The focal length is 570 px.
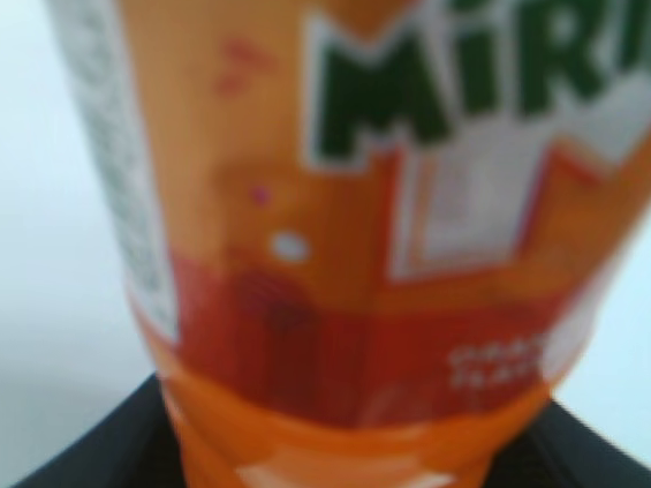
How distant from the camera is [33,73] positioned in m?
0.287

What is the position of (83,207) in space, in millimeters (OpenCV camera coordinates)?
(-93, -14, 218)

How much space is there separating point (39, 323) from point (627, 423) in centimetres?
17.8

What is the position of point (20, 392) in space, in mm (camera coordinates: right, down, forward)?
(-86, 42, 163)

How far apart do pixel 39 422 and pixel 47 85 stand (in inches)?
7.30

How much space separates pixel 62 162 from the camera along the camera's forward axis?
9.33 inches

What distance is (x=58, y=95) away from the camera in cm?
27.3

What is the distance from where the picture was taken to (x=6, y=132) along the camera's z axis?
251 mm

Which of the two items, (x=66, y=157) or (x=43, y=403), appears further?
(x=66, y=157)

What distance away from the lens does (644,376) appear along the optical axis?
0.175 metres

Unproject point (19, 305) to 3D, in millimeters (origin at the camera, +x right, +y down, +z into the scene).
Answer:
(-99, 20, 185)

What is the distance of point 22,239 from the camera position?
0.206 metres

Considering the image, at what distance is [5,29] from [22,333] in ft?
0.738

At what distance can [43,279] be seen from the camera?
0.632 feet

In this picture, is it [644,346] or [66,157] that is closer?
[644,346]

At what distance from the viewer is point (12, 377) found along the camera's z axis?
0.166m

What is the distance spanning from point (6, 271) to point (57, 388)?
5.4 cm

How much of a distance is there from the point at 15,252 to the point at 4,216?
22 millimetres

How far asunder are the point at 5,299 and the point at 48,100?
0.403ft

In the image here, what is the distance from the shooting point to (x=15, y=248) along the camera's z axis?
7.98 inches
